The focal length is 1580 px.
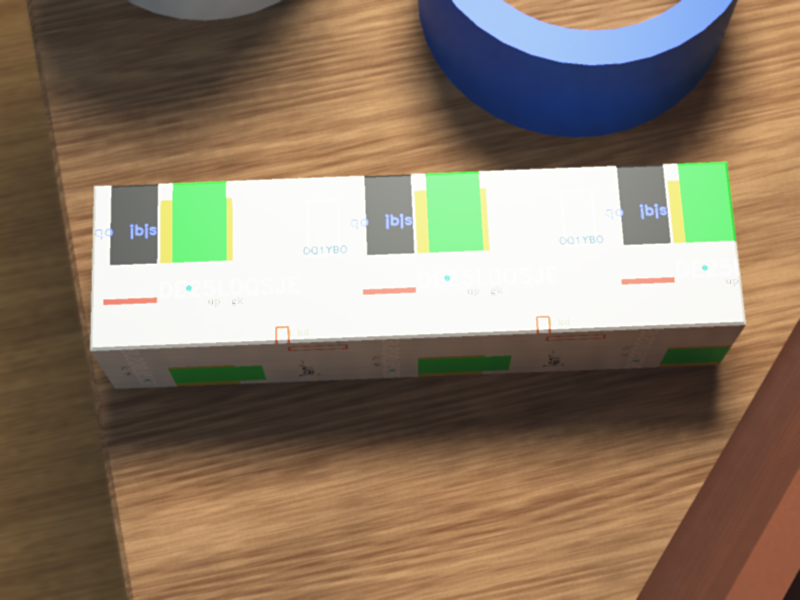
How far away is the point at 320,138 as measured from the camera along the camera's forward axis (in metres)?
0.48

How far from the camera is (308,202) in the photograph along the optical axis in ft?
1.42

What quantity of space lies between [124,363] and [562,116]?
0.15 meters

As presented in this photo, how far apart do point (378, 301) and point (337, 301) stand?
11 mm

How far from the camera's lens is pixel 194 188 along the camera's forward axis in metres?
0.43

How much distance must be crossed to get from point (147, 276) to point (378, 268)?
6.2 centimetres

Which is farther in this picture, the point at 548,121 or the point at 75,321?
the point at 75,321

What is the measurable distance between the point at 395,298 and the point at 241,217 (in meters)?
0.05

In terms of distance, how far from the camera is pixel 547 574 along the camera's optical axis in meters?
0.44

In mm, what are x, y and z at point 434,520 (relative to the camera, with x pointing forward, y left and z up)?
(443, -10, -62)

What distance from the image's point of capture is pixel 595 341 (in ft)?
1.41

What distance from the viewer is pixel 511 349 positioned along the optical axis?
1.423 ft

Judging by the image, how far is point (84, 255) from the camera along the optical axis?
0.47 meters

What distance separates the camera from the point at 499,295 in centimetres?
42.3

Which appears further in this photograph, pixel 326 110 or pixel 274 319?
pixel 326 110

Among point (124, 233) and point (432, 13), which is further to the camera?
point (432, 13)

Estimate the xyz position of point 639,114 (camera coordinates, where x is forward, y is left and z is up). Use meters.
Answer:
(0.473, -0.072, 0.056)

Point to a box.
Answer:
[414,275]
